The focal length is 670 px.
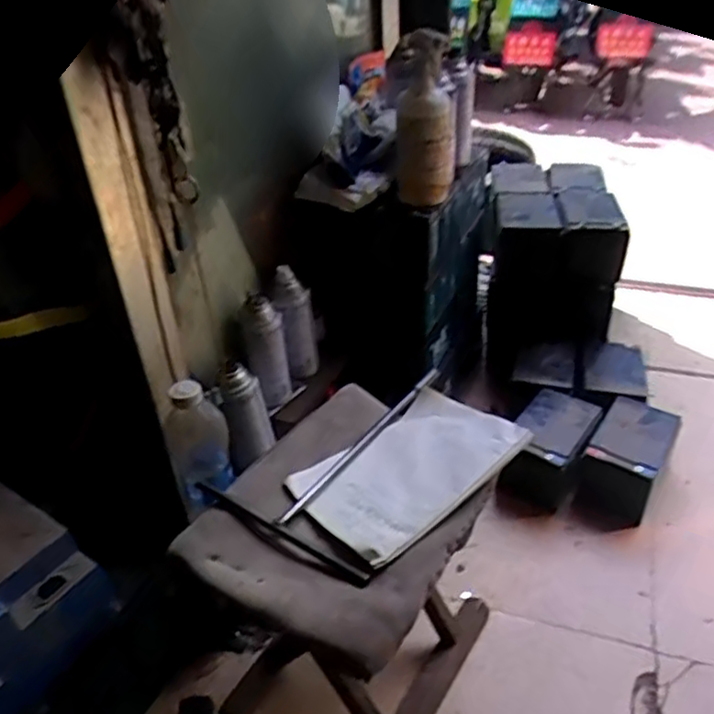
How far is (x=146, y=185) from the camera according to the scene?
0.662 metres

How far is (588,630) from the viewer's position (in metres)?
0.828

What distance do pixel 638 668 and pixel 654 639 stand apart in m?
0.043

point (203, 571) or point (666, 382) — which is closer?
point (203, 571)

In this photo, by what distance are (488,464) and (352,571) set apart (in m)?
0.163

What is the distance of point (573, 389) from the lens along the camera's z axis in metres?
1.046

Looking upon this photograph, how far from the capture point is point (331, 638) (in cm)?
53.2

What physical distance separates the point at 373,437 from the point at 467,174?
52.1 centimetres

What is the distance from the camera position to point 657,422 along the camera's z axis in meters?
1.017

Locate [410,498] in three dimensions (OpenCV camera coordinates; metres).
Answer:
(0.050, 0.133, 0.633)

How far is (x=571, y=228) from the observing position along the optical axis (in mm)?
1066

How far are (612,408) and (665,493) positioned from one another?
0.148 metres

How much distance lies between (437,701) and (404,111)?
70.7cm

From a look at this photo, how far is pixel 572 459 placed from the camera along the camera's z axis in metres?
0.945

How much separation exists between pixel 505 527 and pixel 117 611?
53.1 cm

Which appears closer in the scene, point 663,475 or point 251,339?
point 251,339

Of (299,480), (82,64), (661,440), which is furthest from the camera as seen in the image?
(661,440)

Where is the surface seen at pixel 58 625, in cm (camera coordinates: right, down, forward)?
(-26.6, 23.9, 60.0)

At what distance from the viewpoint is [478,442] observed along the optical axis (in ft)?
2.198

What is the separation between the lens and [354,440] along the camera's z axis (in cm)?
72.8

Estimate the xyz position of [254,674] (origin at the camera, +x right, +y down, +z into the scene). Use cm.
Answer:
(-11.6, 35.9, 76.4)

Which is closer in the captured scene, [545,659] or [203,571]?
[203,571]

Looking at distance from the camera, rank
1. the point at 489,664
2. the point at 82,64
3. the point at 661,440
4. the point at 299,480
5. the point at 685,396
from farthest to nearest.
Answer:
the point at 685,396 > the point at 661,440 > the point at 489,664 > the point at 299,480 > the point at 82,64
